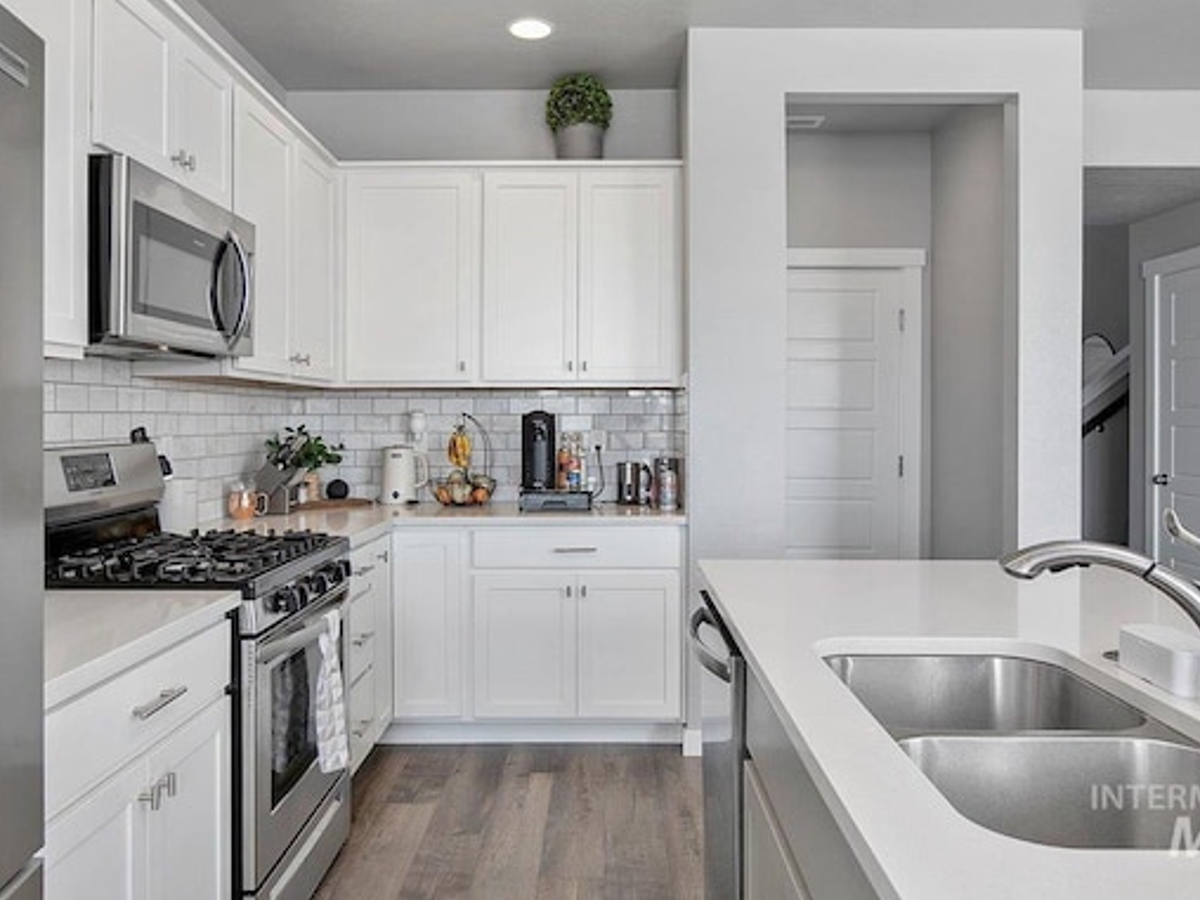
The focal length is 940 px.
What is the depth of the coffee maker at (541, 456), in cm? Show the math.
Edge pixels: (539, 410), (538, 491)
Physical size ~ 34.5 cm
Size in pixels = sqrt((539 - 538)**2 + (491 - 410)**2) = 81 px
Distance from the camera = focal length * physical size / size in pixels = 940 * 34.5 / 81 = 400.4 cm
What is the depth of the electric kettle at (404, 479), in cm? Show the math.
Edge pixels: (404, 445), (404, 505)
Physical size ~ 25.7 cm
Size in pixels = 505 - 445 = 60 px
Distance from the camera = focal length * physical size / size in pixels = 940 * 25.7 / 60 = 402.6 cm
